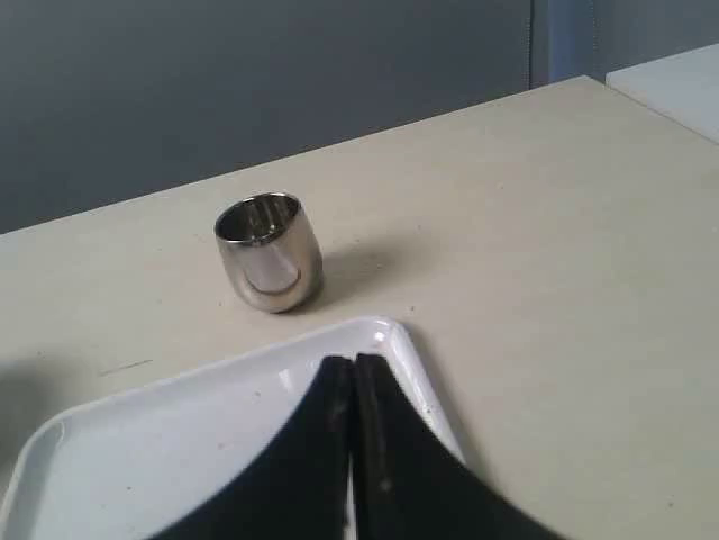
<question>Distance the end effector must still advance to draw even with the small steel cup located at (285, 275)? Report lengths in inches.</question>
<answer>10.5 in</answer>
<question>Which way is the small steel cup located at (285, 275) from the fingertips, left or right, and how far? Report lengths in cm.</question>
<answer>4.9 cm to the left</answer>
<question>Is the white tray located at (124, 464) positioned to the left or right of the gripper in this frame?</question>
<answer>Left</answer>
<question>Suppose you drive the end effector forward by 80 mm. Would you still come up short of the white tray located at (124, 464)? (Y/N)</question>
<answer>Y</answer>
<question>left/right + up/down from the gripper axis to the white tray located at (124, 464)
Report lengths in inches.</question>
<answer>5.5 in to the left, 6.7 in down</answer>
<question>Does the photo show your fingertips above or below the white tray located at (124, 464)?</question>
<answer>Above</answer>
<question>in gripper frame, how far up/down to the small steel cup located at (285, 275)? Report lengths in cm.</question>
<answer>8.7 cm down</answer>
